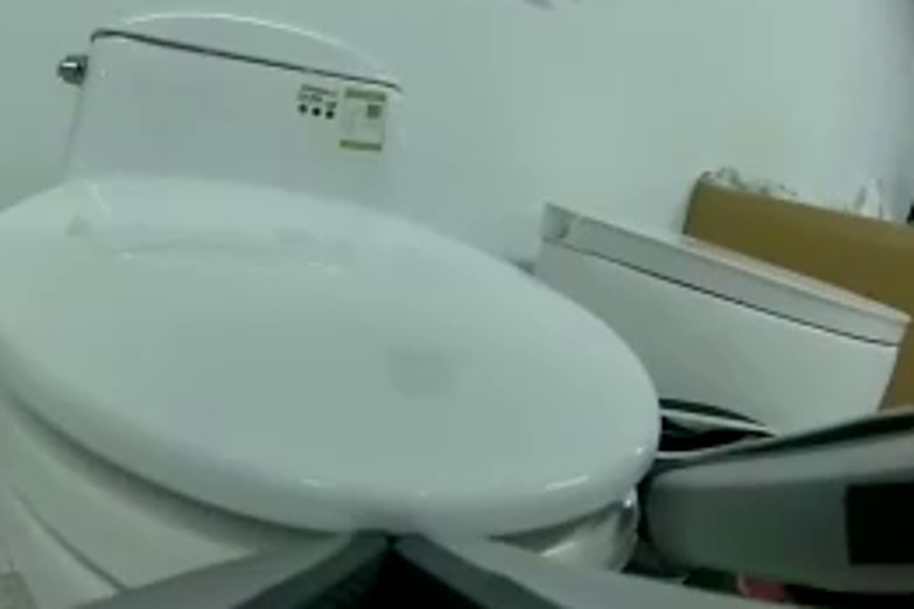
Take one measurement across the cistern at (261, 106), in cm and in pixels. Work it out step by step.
Physical span ≈ 36.4 cm
Endpoints: (73, 87), (394, 121)
Apparent span = √((394 − 73)² + (121 − 87)²) = 323 px
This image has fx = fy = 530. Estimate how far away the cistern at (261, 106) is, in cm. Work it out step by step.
Distance from the camera = focal length × physical span ÷ apparent span = 530 × 36.4 ÷ 323 = 59.7 cm
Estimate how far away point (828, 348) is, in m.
0.58
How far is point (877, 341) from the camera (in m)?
0.56
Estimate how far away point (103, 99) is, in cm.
50.0
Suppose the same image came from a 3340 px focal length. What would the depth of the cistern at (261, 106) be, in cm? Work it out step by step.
Distance from the camera = focal length × physical span ÷ apparent span = 3340 × 36.4 ÷ 323 = 376.4 cm
